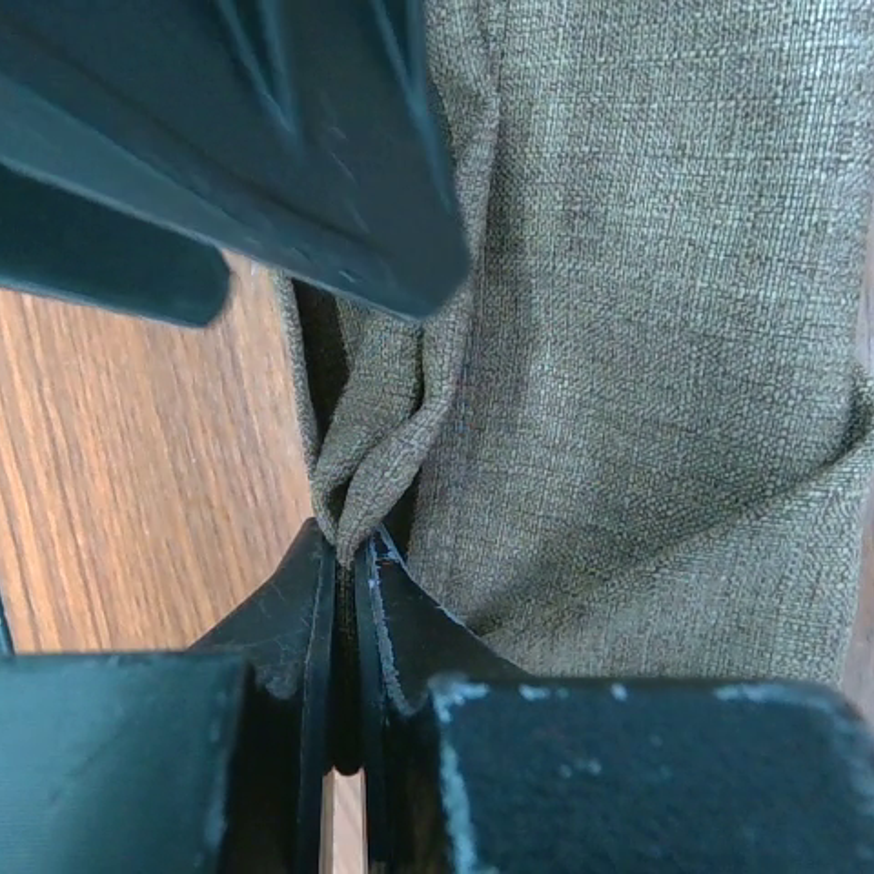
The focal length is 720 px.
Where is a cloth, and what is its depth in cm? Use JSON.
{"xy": [636, 426], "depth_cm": 13.5}
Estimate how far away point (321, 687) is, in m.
0.07
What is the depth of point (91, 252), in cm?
12.1
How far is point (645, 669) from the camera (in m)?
0.03
